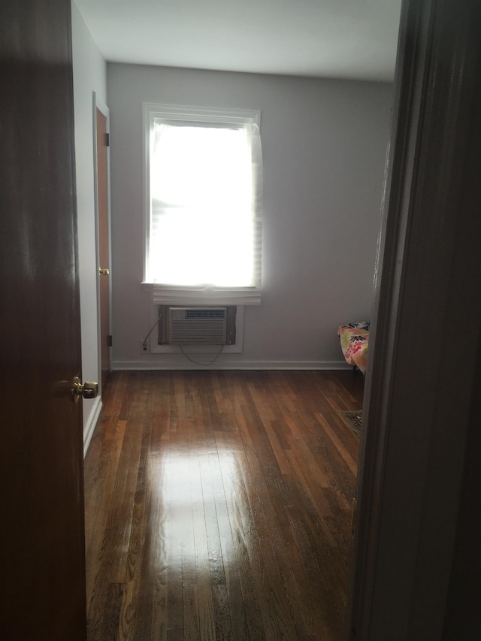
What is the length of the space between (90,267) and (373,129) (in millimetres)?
2627

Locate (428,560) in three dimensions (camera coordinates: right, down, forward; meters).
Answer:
(0.33, 0.42, 0.90)

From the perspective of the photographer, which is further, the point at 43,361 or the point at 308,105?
the point at 308,105

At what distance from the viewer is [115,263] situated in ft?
13.9

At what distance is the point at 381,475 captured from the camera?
35.7 inches

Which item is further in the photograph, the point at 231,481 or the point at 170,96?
the point at 170,96

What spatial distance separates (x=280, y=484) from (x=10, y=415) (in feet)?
6.63

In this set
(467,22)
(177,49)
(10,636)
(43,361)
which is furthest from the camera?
(177,49)

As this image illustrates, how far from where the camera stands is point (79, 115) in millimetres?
2826

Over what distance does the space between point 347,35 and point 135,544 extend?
3.03 m

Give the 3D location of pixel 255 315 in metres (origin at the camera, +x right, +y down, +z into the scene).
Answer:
(0.13, -0.05, 4.47)

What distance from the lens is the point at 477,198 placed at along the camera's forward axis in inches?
30.6

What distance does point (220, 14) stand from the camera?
283 centimetres

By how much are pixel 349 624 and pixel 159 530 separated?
138 centimetres

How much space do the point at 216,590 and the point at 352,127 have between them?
12.0ft

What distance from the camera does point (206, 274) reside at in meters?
4.28

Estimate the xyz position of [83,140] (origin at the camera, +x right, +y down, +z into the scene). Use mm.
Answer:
(-909, -1042, 2969)

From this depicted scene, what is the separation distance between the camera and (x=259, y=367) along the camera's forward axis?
459 centimetres

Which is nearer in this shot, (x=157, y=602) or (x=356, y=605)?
(x=356, y=605)

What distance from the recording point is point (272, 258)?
172 inches

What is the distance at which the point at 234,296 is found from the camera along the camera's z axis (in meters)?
4.33

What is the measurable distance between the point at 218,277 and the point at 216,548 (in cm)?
254

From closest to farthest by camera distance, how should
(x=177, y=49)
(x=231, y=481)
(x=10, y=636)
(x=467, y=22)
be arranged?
1. (x=467, y=22)
2. (x=10, y=636)
3. (x=231, y=481)
4. (x=177, y=49)
